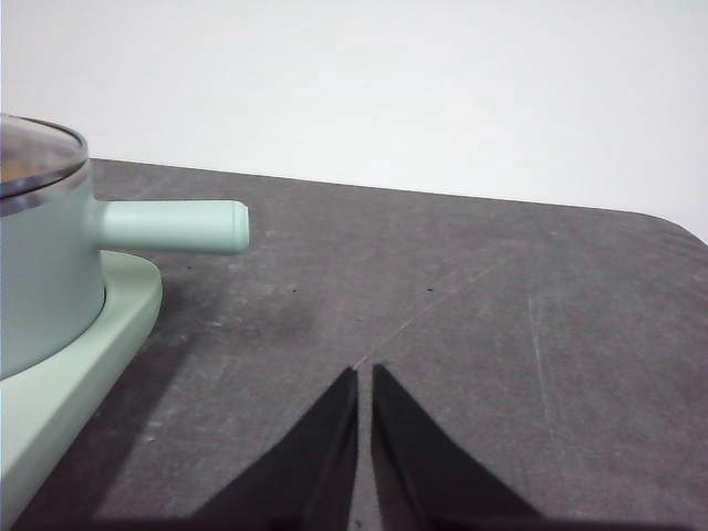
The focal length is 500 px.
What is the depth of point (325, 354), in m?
0.366
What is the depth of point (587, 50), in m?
0.638
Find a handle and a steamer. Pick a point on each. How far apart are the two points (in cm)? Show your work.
Handle: pixel (172, 224), depth ≈ 27.2 cm
Steamer: pixel (39, 272), depth ≈ 23.7 cm
Difference in the image plane ≈ 5.5 cm
Depth difference = 27.2 - 23.7 = 3.5 cm
Distance = sqrt(difference in the image plane^2 + depth difference^2) = sqrt(5.5^2 + 3.5^2) = 6.5 cm
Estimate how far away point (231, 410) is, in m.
0.308
